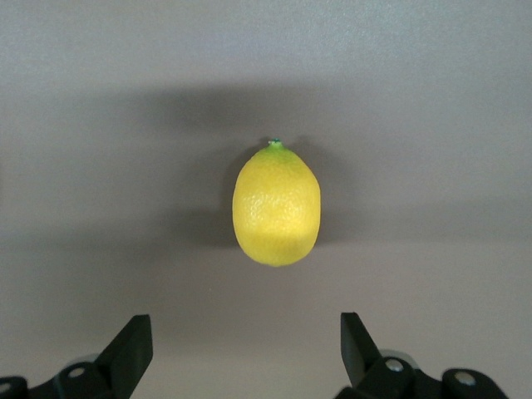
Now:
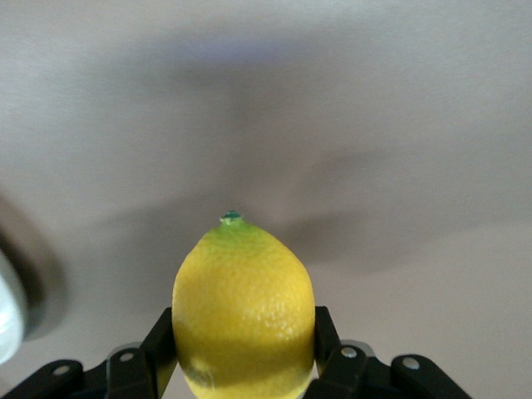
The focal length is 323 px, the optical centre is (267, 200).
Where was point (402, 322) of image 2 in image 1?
[283, 282]
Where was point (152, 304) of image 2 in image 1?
[74, 230]
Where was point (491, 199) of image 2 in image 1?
[354, 183]
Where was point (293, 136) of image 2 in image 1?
[215, 101]
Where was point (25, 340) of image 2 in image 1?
out of view
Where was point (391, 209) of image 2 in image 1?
hidden
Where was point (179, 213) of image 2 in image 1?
[116, 147]
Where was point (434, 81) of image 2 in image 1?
[318, 82]
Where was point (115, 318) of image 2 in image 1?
[36, 240]
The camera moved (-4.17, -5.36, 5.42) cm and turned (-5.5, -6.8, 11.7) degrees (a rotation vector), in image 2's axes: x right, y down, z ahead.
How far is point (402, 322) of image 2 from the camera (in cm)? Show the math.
Match in image 1: (283, 282)
Lens distortion: small
Without the rotation = (283, 282) rotated by (5.5, 6.8, -11.7) degrees = (334, 242)
Parallax in y = 242 - 322 = -80 px
Pixels from centre = 242 - 200 = 42 px
Depth = (focal length · move down - pixels from centre · move ahead) / parallax = (323 · (-5.36) - 42 · 5.42) / (-80) = (-1731.28 - 227.64) / (-80) = -1958.92 / (-80) = 24.5 cm
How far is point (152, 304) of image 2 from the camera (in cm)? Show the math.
Match in image 1: (74, 230)
Lens distortion: small
Without the rotation = (74, 230) rotated by (5.5, 6.8, -11.7) degrees = (130, 230)
Parallax in y = 230 - 304 = -74 px
Pixels from centre = 230 - 200 = 30 px
Depth = (focal length · move down - pixels from centre · move ahead) / parallax = (323 · (-5.36) - 30 · 5.42) / (-74) = (-1731.28 - 162.6) / (-74) = -1893.88 / (-74) = 25.6 cm
